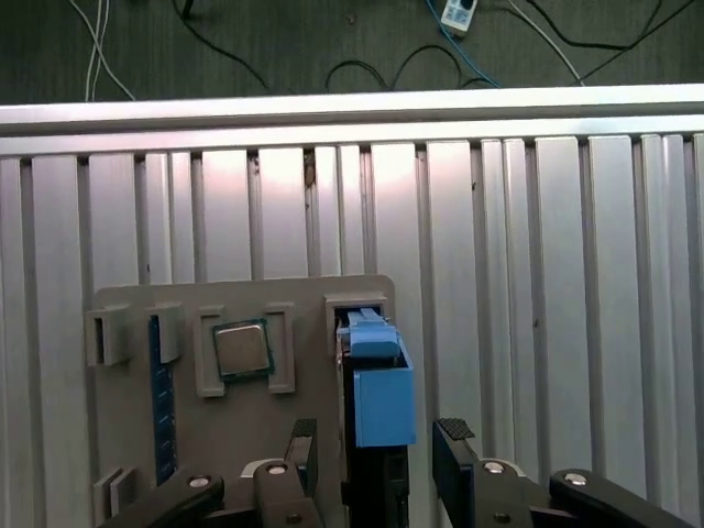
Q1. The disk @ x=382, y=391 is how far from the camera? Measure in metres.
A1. 0.150 m

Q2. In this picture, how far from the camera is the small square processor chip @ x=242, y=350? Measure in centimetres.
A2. 28.7 cm

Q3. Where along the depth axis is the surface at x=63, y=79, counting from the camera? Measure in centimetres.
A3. 114.6 cm

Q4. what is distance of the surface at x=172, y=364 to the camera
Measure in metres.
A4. 0.296 m

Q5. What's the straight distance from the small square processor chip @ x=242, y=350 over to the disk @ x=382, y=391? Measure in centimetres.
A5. 16.0 cm

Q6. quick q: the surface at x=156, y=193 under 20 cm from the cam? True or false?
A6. False

